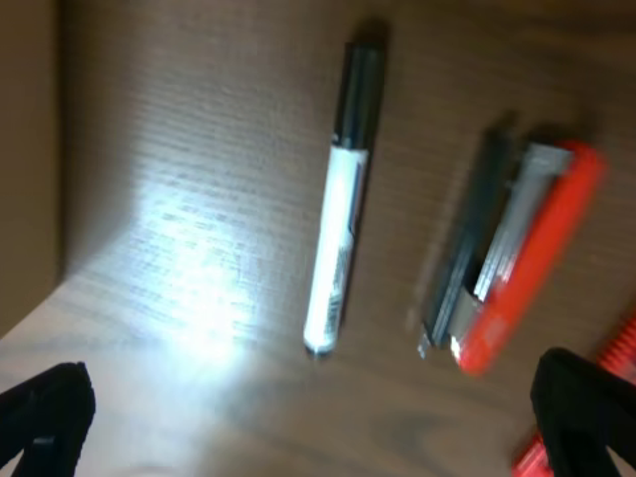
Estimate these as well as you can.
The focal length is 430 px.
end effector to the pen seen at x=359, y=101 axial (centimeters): 9.5
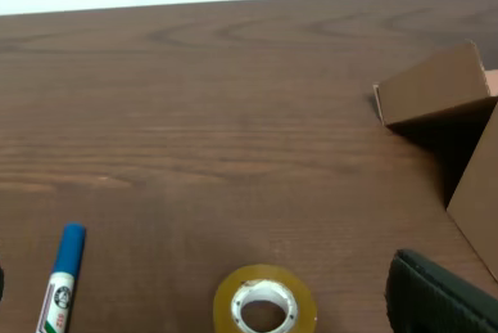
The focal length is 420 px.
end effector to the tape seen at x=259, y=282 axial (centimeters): 10.3
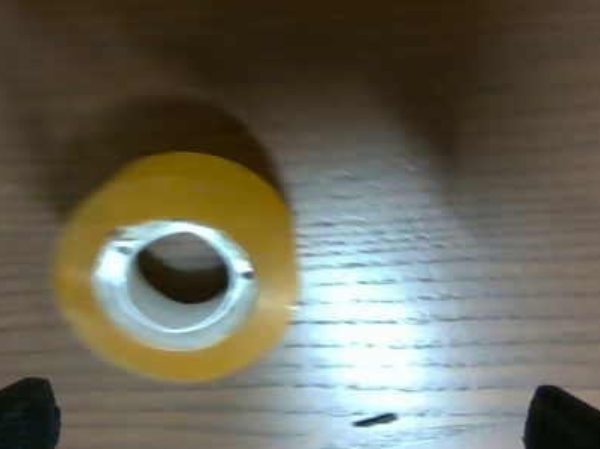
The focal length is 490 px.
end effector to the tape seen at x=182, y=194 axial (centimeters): 2.6
